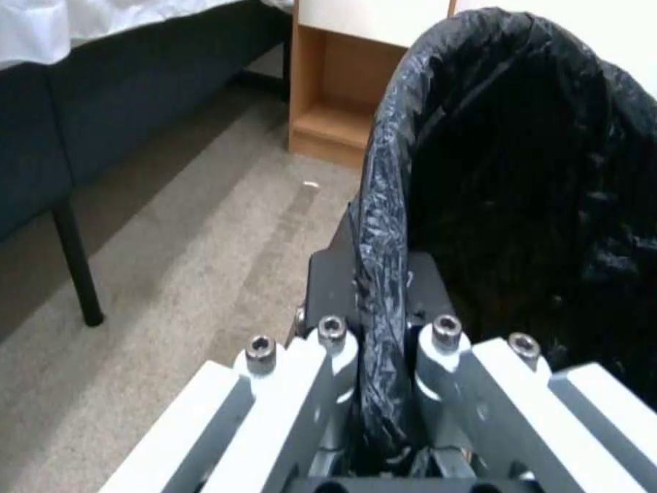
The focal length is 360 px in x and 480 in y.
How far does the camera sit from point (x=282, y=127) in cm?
119.6 cm
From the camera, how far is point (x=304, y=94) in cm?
108.0 cm
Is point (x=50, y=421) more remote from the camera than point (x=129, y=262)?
no
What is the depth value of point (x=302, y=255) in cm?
76.6 cm
